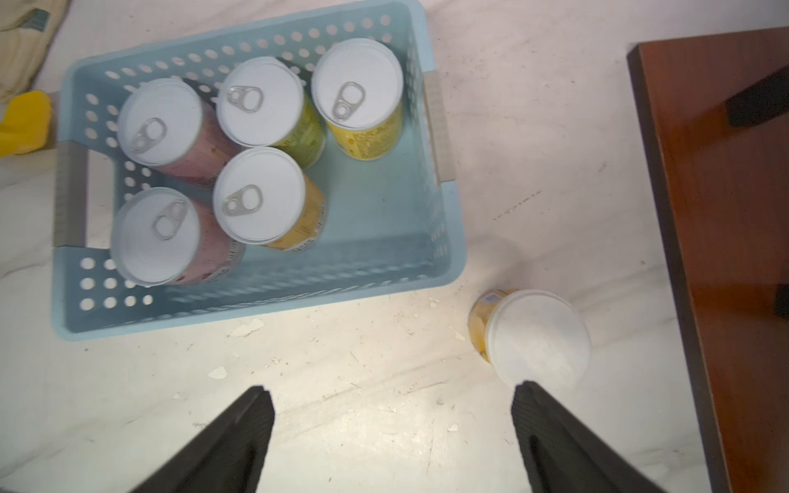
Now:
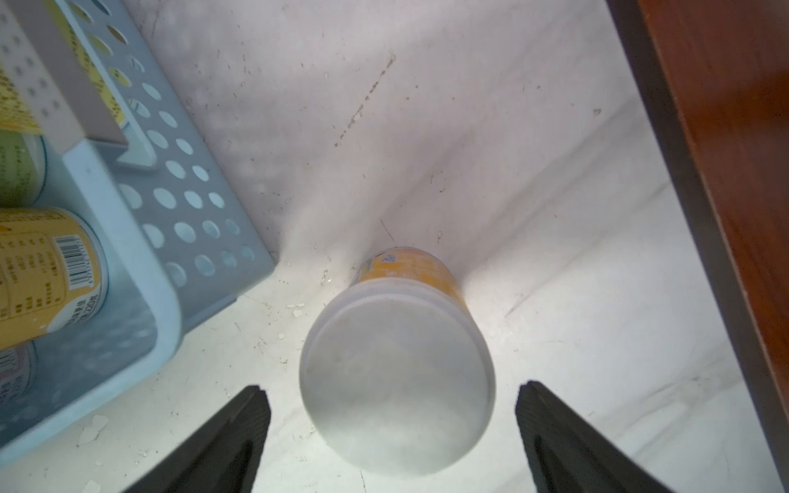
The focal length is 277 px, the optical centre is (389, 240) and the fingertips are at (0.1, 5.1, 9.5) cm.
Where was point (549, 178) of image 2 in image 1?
[609, 287]
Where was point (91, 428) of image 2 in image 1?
[246, 326]
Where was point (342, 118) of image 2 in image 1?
[503, 207]
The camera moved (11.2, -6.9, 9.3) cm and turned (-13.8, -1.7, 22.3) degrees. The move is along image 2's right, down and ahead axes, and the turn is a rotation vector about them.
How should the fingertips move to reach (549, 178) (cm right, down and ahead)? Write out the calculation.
Match in image 1: (609, 287)
Lens distortion: small
Corrected for the turn = (609, 287) rotated by (13.8, 1.7, -22.3) degrees = (617, 129)
Disparity in x = 617 - 549 = 68 px
Pixels from centre = 617 - 389 = 228 px
Depth = (focal length * move right - pixels from centre * move ahead) / disparity = (277 * 11.2 - 228 * 9.3) / 68 = (3102.4 - 2120.4) / 68 = 982 / 68 = 14.4 cm
Right of the camera: about 8.3 cm
Down from the camera: about -3.0 cm
Offset = (right, down, depth) - fingertips = (8.3, -3.0, 14.4) - (0.1, 5.1, 9.5) = (8.2, -8.1, 4.9) cm
Between the fingers? no
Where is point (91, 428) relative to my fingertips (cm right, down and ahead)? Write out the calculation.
Match in image 1: (246, 326)
Lens distortion: small
Corrected for the turn = (246, 326) rotated by (13.8, 1.7, -22.3) degrees = (292, 300)
Disparity in x = 292 - 91 = 201 px
Pixels from centre = 292 - 389 = -97 px
Depth = (focal length * move right - pixels from centre * move ahead) / disparity = (277 * 11.2 - (-97) * 9.3) / 201 = (3102.4 - (-902.1)) / 201 = 4004.5 / 201 = 19.9 cm
Right of the camera: about -21.5 cm
Down from the camera: about 12.7 cm
Offset = (right, down, depth) - fingertips = (-21.5, 12.7, 19.9) - (0.1, 5.1, 9.5) = (-21.6, 7.6, 10.4) cm
Between the fingers? no
